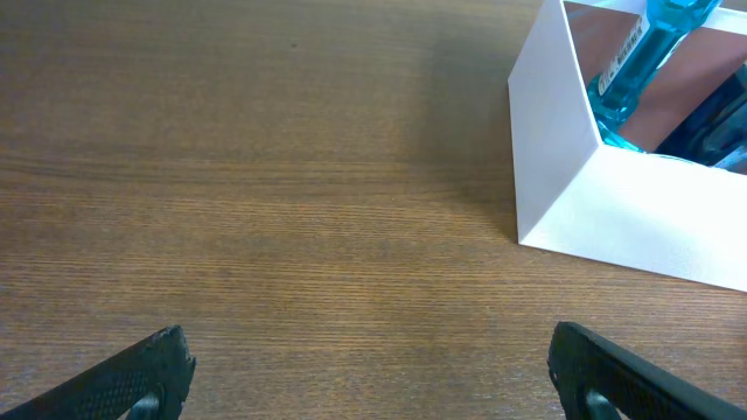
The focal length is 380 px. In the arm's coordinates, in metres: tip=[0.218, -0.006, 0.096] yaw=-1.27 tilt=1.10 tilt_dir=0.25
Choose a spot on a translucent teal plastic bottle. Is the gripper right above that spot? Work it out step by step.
Translucent teal plastic bottle: pixel (670, 19)
Spot straight below the gripper: (349, 415)
Error right in the image ≈ 0.187 m
Error up in the image ≈ 0.212 m
Image right, in the arm's axes = (cos(yaw), sin(yaw)) = (cos(-1.27), sin(-1.27)) = (0.296, -0.955)
Image up, in the arm's axes = (-sin(yaw), cos(yaw)) = (0.955, 0.296)
Move = error right × image right + error up × image up = 0.187 × (0.296, -0.955) + 0.212 × (0.955, 0.296) = (0.258, -0.116) m
Target = tip + move = (0.218, -0.006) + (0.258, -0.116) = (0.476, -0.122) m
Length of the move = √(0.258² + (-0.116)²) = 0.283 m
Lined up (within 0.02 m)? 0.283 ≥ 0.02, so no
